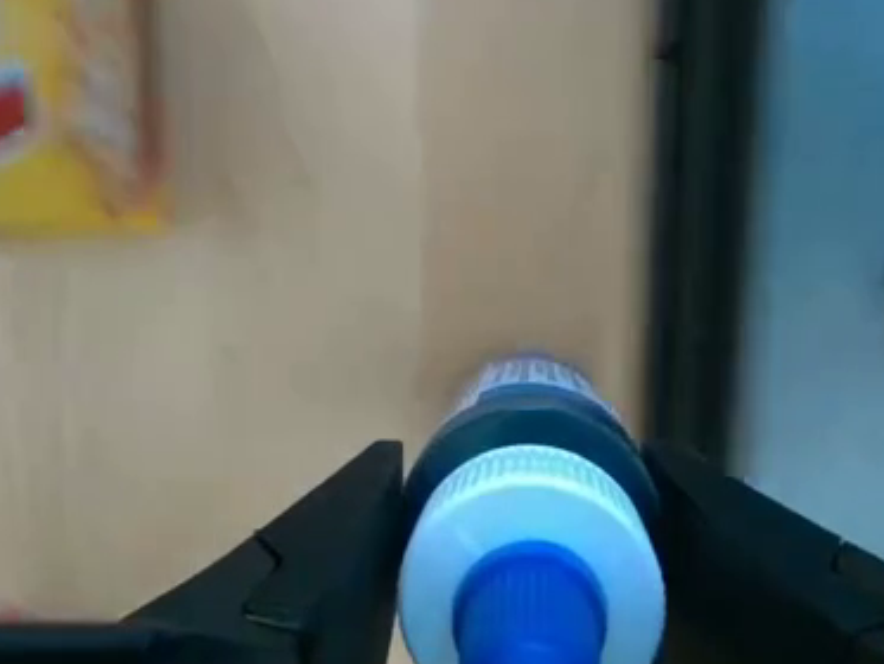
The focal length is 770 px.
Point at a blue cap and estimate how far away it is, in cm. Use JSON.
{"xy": [527, 615], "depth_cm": 7.2}
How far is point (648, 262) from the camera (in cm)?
18.1
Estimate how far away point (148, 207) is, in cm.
16.6
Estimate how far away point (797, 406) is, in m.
0.873
